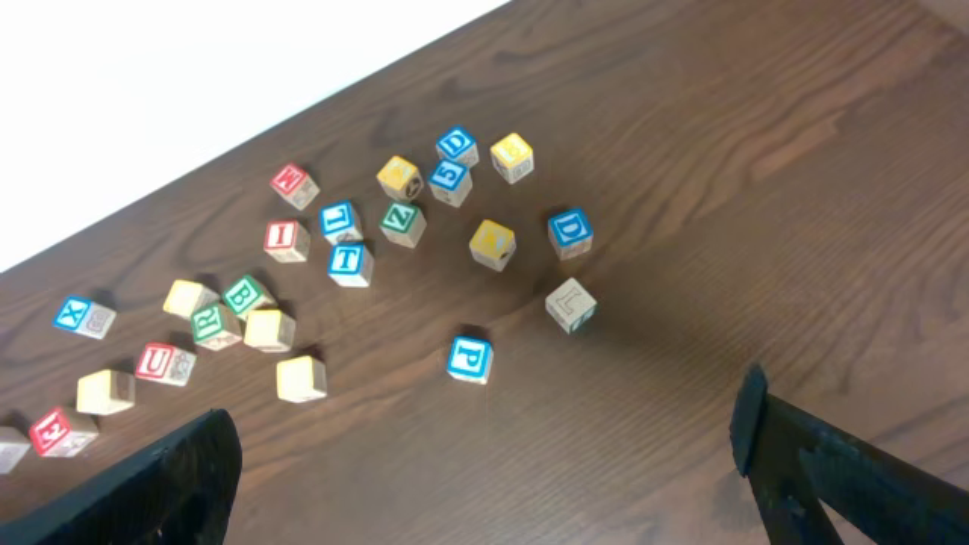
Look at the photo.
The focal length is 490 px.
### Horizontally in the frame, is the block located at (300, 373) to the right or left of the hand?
Left.

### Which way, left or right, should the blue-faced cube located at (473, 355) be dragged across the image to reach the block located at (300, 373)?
Left.

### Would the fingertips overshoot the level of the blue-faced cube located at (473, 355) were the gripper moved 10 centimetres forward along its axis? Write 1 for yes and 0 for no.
0

